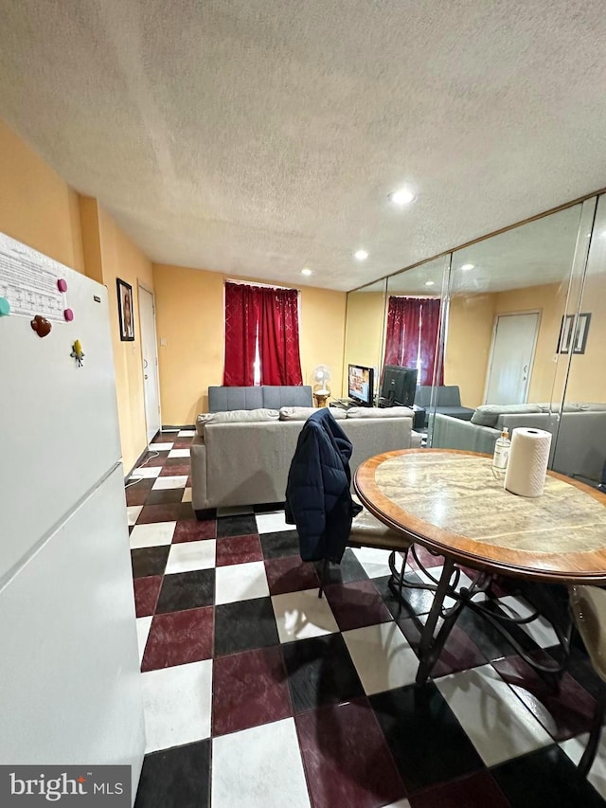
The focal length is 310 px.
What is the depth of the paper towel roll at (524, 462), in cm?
121.5
